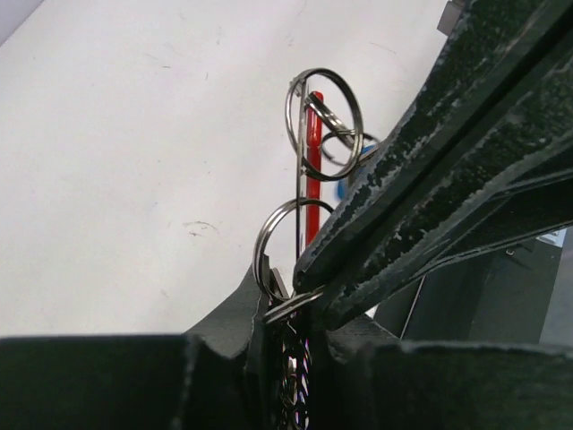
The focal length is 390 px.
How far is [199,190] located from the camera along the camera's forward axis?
0.502 metres

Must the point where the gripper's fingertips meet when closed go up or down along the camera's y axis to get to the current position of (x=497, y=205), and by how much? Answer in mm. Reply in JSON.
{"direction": "up", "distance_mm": 22}

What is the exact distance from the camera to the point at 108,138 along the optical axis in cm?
55.0

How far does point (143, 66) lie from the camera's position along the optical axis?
593mm

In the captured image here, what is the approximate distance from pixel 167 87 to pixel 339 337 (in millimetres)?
570

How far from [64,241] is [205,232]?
0.182 metres

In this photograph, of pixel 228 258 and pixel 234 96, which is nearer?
pixel 228 258

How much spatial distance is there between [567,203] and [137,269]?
0.457 m

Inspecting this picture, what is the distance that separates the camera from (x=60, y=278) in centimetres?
47.8

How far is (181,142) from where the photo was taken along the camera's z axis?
0.533 m

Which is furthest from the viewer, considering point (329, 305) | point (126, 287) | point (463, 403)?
point (126, 287)

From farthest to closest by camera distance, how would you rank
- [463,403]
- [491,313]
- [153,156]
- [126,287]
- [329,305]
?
[153,156] > [126,287] > [491,313] > [329,305] > [463,403]

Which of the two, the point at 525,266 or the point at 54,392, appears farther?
the point at 525,266

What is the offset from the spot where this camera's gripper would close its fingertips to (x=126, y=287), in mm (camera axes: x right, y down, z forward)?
(-192, 65, 314)

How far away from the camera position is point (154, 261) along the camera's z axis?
0.472 meters

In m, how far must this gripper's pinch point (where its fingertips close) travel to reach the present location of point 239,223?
0.335

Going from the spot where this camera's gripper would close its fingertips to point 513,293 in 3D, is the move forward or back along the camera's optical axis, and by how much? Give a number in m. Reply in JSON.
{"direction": "forward", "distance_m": 0.263}

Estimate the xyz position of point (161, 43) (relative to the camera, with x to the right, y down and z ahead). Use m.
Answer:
(-0.193, -0.265, 0.607)

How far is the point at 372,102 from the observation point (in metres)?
0.525

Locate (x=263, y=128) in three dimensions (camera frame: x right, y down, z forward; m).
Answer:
(-0.030, -0.116, 0.527)

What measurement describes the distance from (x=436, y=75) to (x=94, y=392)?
0.061 metres

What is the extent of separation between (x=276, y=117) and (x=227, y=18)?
0.688ft

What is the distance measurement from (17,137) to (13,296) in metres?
0.236

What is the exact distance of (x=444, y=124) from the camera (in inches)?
2.32

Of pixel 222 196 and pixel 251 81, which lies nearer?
pixel 222 196

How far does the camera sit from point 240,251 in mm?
465

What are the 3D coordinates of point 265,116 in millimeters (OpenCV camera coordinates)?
(-28, -134, 535)
